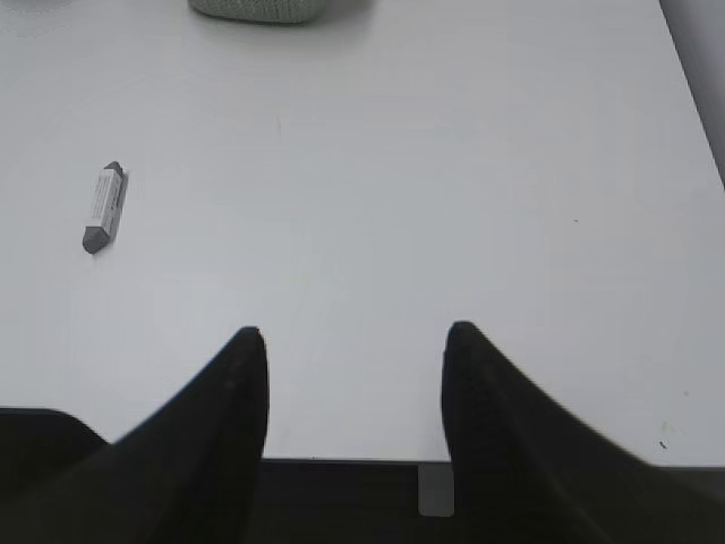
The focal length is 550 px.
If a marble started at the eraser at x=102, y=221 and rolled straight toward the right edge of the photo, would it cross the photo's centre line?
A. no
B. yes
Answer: B
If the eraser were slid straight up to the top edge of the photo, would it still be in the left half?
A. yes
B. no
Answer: A
